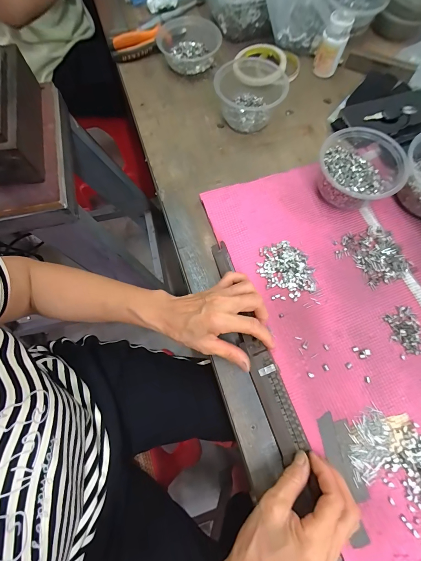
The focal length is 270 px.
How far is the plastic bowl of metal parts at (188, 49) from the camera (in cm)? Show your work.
Endpoints: (155, 40), (222, 40)
Actual size ≈ 12.3 cm
Size in the image = 222 - 155 = 67 px
Distance = focal length × actual size / size in the image = 270 × 12.3 / 67 = 49.6 cm
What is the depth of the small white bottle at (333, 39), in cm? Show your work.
Endpoints: (346, 9), (318, 77)
Actual size ≈ 12.8 cm
Size in the image = √((346 - 318)² + (77 - 9)²) = 74 px
Distance = focal length × actual size / size in the image = 270 × 12.8 / 74 = 46.7 cm
